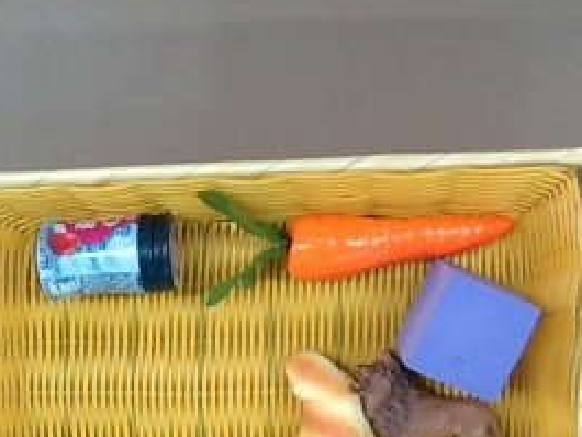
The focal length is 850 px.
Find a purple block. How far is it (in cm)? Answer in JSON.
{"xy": [468, 332], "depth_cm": 49.0}
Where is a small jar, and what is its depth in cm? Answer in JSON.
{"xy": [108, 258], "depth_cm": 49.5}
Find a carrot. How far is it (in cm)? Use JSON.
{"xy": [394, 244], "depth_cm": 51.8}
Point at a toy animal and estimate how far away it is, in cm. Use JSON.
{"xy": [431, 422], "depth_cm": 52.6}
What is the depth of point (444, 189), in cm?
50.9
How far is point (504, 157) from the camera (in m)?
0.483
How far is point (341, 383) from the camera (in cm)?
53.1
